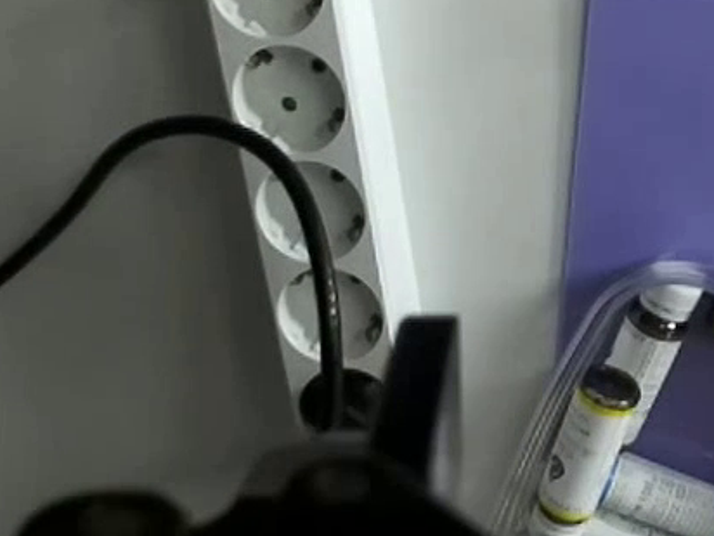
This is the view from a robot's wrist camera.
| estimated depth of the spot at pixel (x=141, y=328) | 22.0 inches |
| the spot at pixel (x=505, y=160) depth | 19.0 inches |
| extra depth of the spot at pixel (x=217, y=465) over the spot at pixel (x=626, y=61) | 4.9 inches |
| distance the white power strip at (x=349, y=113) to the spot at pixel (x=23, y=115) | 5.9 inches |
| the white power strip at (x=349, y=113) distance from lens | 17.6 inches |
| the spot at pixel (x=23, y=115) camera depth | 20.8 inches |
| the spot at pixel (x=21, y=425) distance from lens | 23.4 inches |
| the spot at pixel (x=90, y=278) depth value | 21.8 inches |
